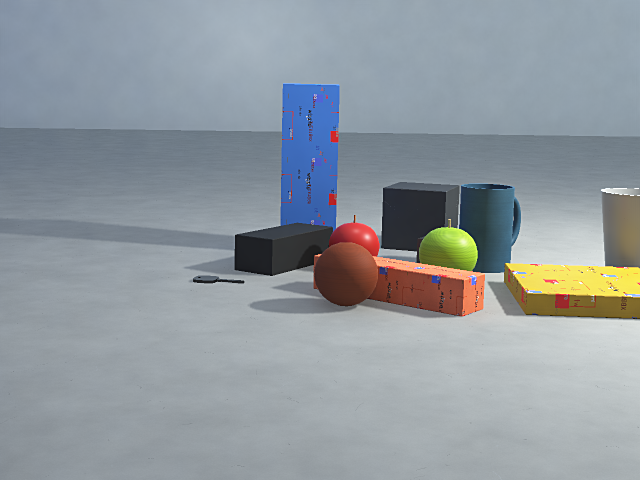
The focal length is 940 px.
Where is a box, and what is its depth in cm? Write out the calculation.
Location: (427, 287)
Edges: (377, 280), (483, 296)
Size in pixels = √((483 - 377)² + (296 - 280)²) = 107 px
Actual size ≈ 11.3 cm
Distance from the camera = focal length · actual size / size in pixels = 940 · 11.3 / 107 = 99.3 cm
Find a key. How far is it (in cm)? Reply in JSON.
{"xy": [213, 279], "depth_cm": 108.9}
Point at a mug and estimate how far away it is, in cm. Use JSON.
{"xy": [490, 223], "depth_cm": 117.2}
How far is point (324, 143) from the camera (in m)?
1.258
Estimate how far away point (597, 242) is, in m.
1.441
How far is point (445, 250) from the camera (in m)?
1.093
